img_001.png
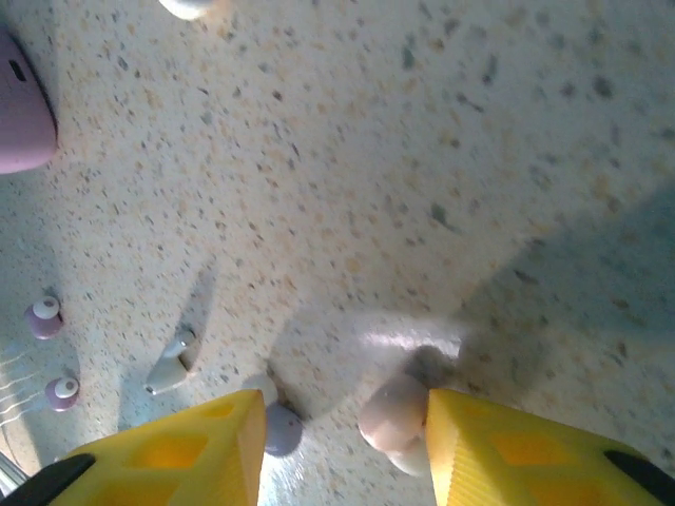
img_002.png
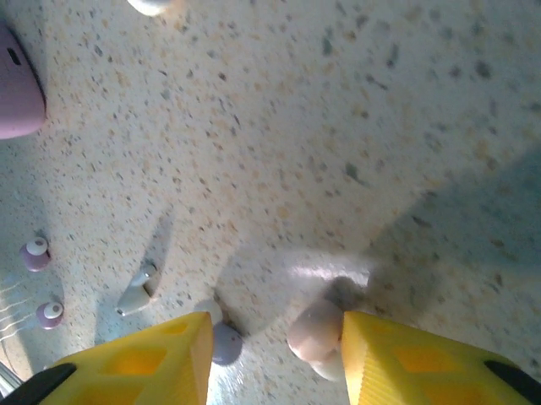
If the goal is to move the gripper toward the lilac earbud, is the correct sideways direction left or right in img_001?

left

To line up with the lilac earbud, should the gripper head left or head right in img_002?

left

